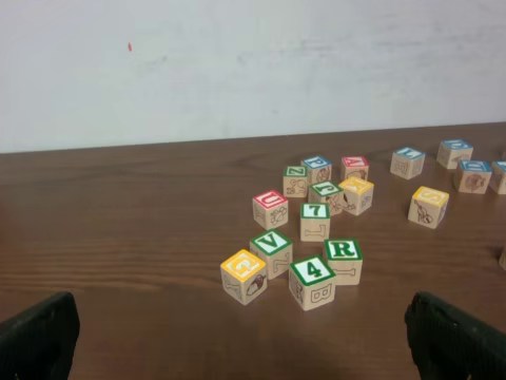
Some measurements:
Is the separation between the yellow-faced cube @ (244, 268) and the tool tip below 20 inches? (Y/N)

Y

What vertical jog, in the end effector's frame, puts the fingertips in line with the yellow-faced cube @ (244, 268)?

down 4.7 inches

